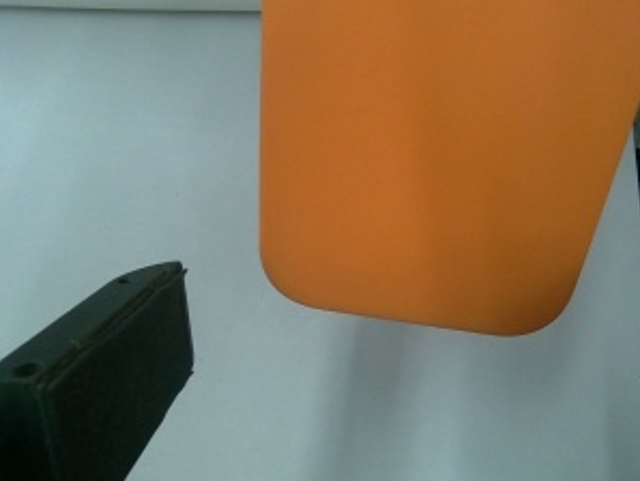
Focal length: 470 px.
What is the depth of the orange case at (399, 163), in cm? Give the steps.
True size ≈ 7.2 cm
Endpoints: (263, 163), (615, 163)
Apparent size = 615 − 263 = 352 px
Depth = focal length × true size / apparent size = 470 × 7.2 / 352 = 9.6 cm
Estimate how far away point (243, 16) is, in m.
0.247
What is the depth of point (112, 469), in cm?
6.1
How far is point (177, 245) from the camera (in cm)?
19.6
